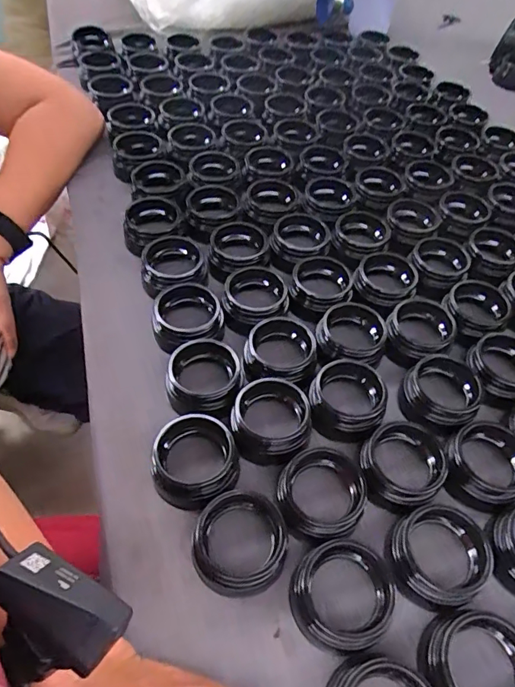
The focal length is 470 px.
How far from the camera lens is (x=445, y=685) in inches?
11.17

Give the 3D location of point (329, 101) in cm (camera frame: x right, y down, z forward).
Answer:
(11.1, -36.9, 73.9)

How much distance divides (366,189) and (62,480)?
0.90 metres

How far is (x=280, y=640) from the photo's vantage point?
29.4 cm

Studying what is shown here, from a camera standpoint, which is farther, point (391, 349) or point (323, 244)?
point (323, 244)

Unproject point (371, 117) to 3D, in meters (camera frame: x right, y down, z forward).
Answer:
(0.167, -0.330, 0.703)

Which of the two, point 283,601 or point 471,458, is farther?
point 471,458

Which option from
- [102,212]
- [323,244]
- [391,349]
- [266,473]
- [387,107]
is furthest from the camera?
[387,107]

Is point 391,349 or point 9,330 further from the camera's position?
point 9,330

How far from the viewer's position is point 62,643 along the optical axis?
0.724 ft

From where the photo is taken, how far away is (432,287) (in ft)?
1.67

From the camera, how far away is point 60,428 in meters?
1.15

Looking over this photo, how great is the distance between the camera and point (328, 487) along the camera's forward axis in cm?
35.9

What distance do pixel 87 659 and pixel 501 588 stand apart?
0.915 ft

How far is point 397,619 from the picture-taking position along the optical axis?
0.996 feet

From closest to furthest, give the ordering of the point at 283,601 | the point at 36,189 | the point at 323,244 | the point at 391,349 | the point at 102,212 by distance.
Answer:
the point at 283,601 < the point at 391,349 < the point at 323,244 < the point at 102,212 < the point at 36,189

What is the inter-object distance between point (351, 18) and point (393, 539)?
0.94 meters

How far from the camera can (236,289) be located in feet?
1.57

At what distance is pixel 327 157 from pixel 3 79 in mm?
447

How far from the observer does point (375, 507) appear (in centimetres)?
35.0

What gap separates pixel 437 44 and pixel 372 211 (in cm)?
56.3

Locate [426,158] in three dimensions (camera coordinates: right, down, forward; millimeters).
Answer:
(225, -244, 635)

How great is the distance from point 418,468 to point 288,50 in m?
0.76
